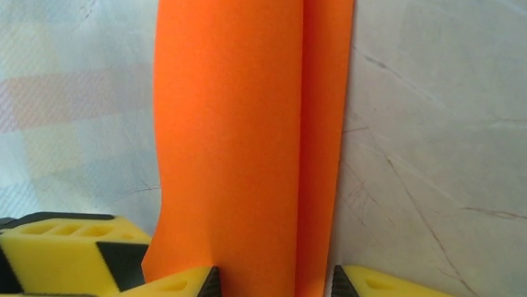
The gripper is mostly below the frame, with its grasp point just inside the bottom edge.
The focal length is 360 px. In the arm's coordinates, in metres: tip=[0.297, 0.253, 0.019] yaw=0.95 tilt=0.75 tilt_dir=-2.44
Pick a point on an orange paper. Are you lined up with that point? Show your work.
Orange paper: at (255, 2)
Spot straight below the gripper: (276, 283)
Offset right in the picture ≈ -0.005 m
Offset up in the picture ≈ 0.068 m
Picture right, in the arm's axes = (cos(yaw), sin(yaw)) = (cos(0.95), sin(0.95)) = (0.582, 0.813)
Picture up, in the arm's axes = (-sin(yaw), cos(yaw)) = (-0.813, 0.582)
Move = offset right × picture right + offset up × picture up = -0.005 × (0.582, 0.813) + 0.068 × (-0.813, 0.582) = (-0.058, 0.036) m
Goal = tip + move = (0.297, 0.253) + (-0.058, 0.036) = (0.239, 0.289) m
Distance to move = √((-0.058)² + 0.036²) = 0.068 m
Lined up (within 0.02 m)? 0.068 ≥ 0.02, so no
